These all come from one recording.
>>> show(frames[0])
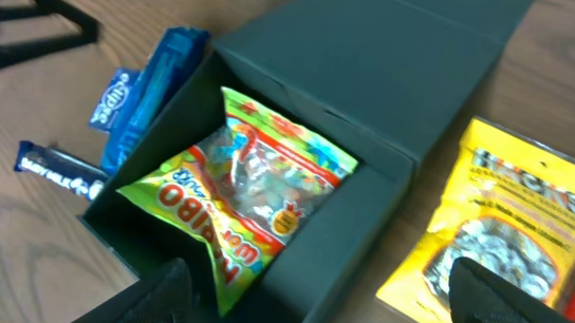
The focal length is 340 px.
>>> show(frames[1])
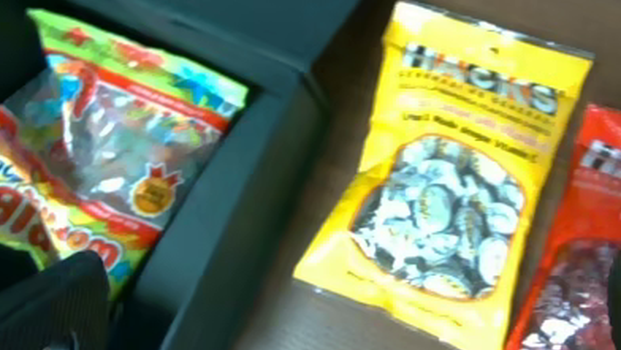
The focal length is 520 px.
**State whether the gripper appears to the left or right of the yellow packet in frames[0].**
Left.

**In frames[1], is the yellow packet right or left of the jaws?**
Right.

